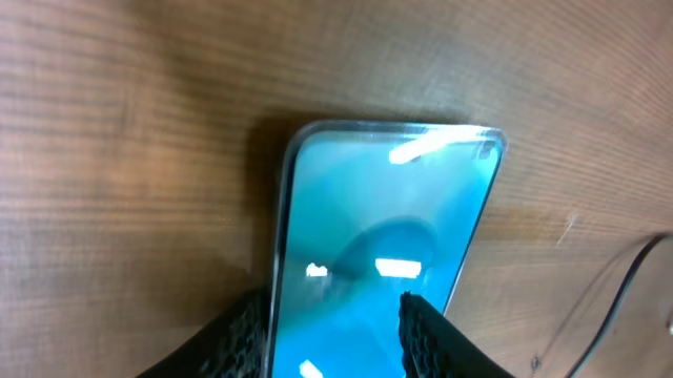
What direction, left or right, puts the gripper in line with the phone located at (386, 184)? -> right
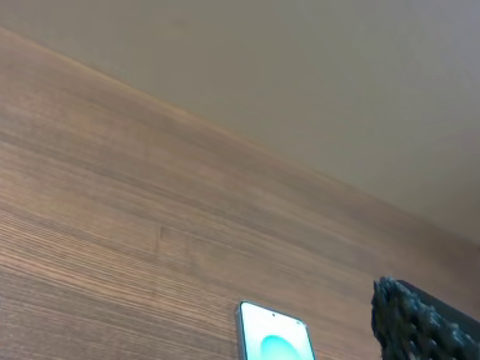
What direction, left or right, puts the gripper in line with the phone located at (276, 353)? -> right
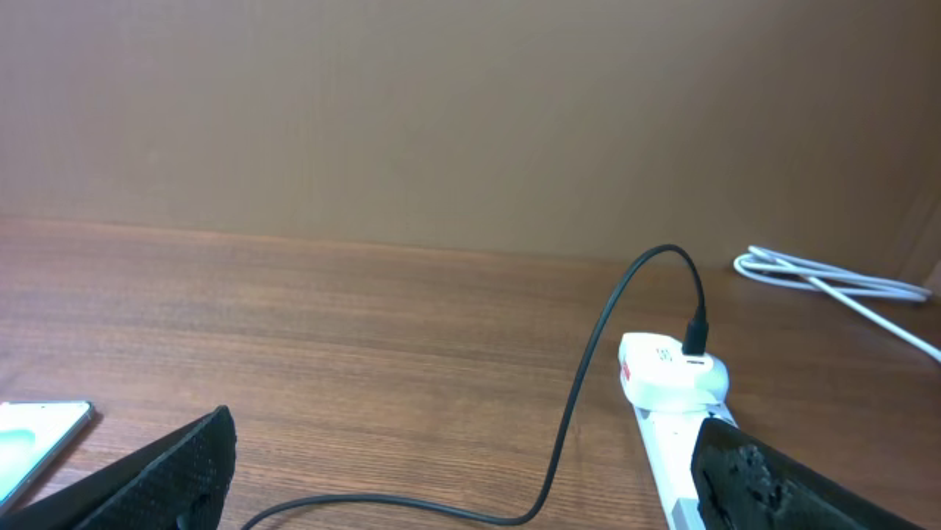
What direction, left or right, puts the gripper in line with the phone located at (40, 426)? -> left
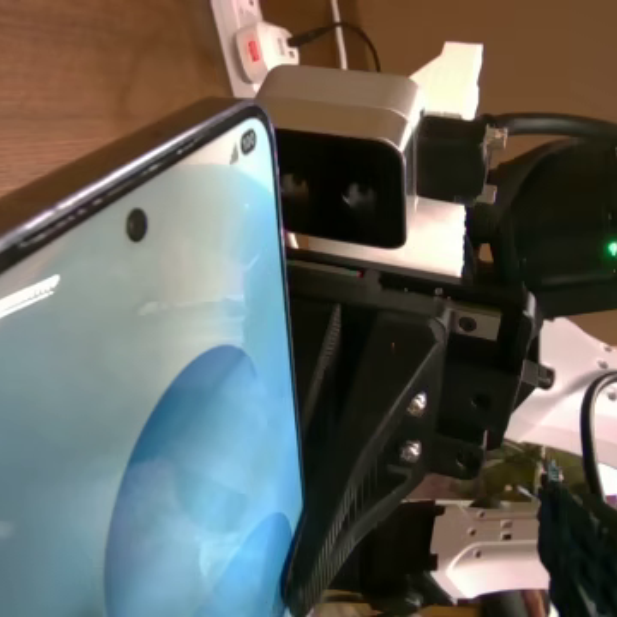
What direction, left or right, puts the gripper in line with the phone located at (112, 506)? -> left
